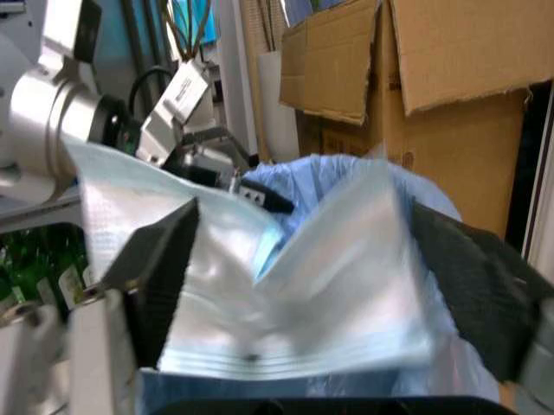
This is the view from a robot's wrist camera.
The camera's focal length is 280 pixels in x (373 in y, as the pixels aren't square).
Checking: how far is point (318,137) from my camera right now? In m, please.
0.808m
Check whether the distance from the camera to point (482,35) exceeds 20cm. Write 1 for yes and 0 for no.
1
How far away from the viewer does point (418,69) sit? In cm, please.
47.3cm
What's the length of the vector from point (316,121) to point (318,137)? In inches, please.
1.4in
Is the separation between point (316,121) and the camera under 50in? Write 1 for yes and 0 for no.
1
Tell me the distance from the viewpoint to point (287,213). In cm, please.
30.5cm
